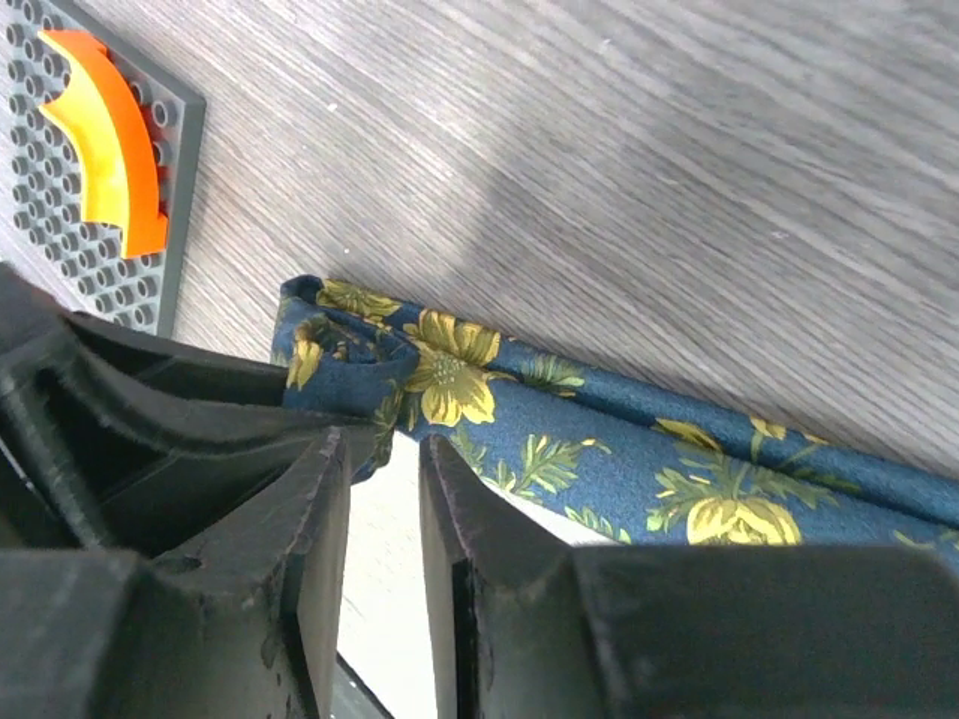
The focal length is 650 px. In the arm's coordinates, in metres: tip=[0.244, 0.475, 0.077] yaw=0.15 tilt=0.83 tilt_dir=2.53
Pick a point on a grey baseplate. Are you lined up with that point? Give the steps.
Grey baseplate: pixel (126, 288)
Spot straight below the gripper: (491, 386)
Offset right in the image ≈ -0.196 m
Offset up in the image ≈ 0.002 m
Image right, in the arm's axes = (cos(yaw), sin(yaw)) = (cos(0.15), sin(0.15)) = (0.989, 0.149)
Image up, in the arm's axes = (-sin(yaw), cos(yaw)) = (-0.149, 0.989)
Move = offset right × image right + offset up × image up = -0.196 × (0.989, 0.149) + 0.002 × (-0.149, 0.989) = (-0.194, -0.027) m
Goal = tip + move = (0.244, 0.475) + (-0.194, -0.027) = (0.050, 0.448) m
Distance to move = √((-0.194)² + (-0.027)²) = 0.196 m
Lined up (within 0.02 m)? 0.196 ≥ 0.02, so no
